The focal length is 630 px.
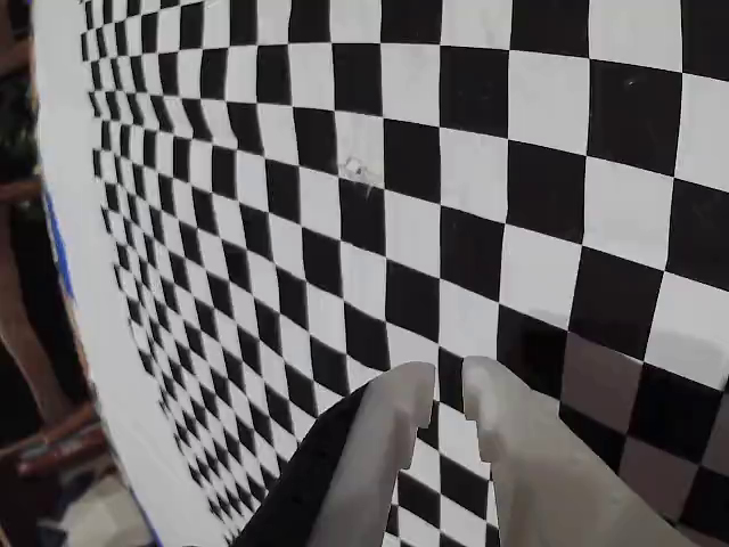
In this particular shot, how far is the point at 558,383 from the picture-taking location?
145 millimetres

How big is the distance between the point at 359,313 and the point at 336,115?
0.061 m

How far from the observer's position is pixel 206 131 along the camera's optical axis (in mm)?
232

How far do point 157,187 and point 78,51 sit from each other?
15.4cm

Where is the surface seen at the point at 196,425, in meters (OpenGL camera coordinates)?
(-0.132, -0.097, -0.357)

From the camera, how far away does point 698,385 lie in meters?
0.117

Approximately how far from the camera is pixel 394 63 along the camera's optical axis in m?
0.151

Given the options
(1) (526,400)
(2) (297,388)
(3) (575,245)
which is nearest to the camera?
(1) (526,400)

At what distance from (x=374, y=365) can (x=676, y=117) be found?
0.125m

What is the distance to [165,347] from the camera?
34.8 centimetres

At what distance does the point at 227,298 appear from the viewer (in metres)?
0.261

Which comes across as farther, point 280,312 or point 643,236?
point 280,312

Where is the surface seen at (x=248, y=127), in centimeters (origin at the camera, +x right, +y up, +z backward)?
(-5.6, 5.0, -20.7)

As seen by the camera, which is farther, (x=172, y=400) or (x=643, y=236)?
(x=172, y=400)

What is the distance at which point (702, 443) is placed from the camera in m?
0.120

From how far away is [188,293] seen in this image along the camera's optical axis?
0.292 meters

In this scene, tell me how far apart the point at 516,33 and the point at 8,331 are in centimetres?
82.5

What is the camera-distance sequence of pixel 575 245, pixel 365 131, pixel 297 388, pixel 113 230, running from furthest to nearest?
pixel 113 230 → pixel 297 388 → pixel 365 131 → pixel 575 245

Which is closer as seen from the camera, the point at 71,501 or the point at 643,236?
the point at 643,236

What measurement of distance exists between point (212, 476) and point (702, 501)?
12.96 inches

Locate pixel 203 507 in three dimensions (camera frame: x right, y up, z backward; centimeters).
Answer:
(-15.9, -18.4, -42.6)

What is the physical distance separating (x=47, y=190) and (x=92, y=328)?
147 mm

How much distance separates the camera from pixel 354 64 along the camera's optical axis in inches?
6.33
